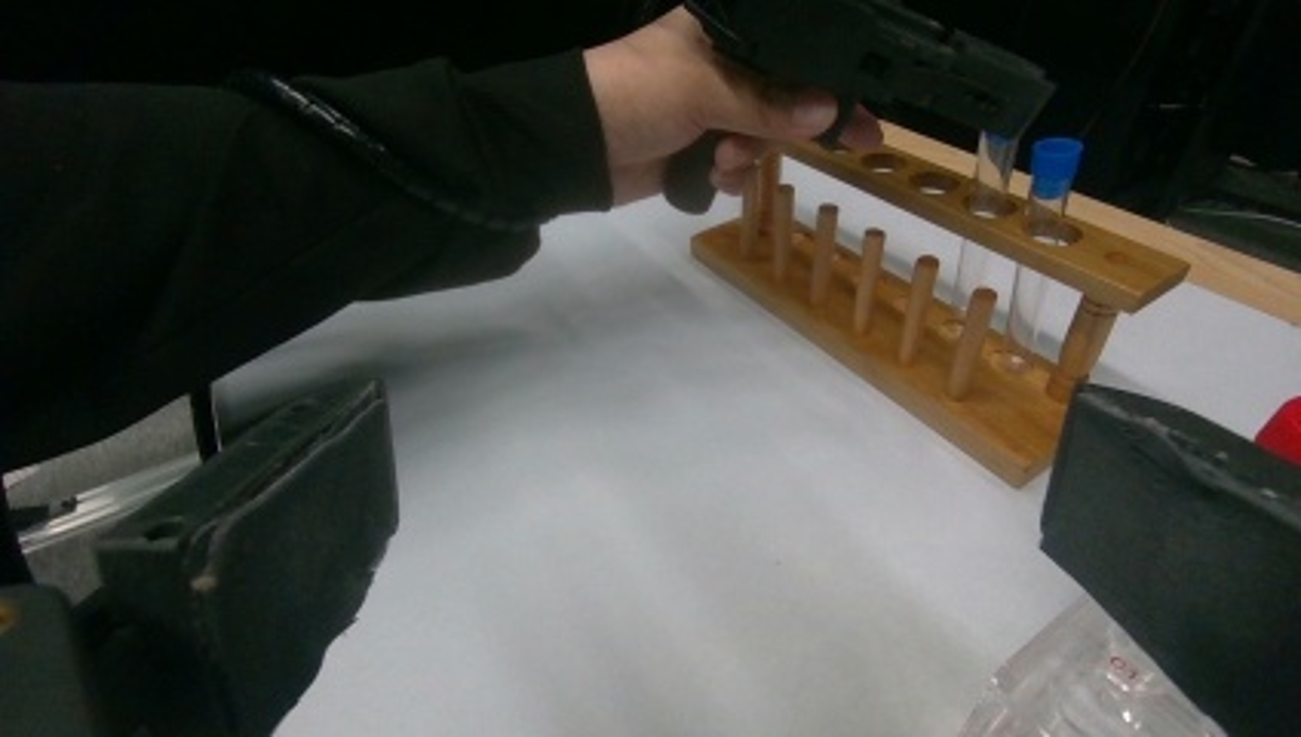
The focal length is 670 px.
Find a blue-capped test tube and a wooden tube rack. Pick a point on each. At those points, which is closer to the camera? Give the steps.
Blue-capped test tube: pixel (1053, 155), depth ≈ 25.2 cm
Wooden tube rack: pixel (918, 345), depth ≈ 31.4 cm
Depths: 25.2 < 31.4
Answer: blue-capped test tube
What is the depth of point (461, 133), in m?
0.270
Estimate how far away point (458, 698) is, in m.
0.228
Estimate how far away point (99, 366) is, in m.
0.247
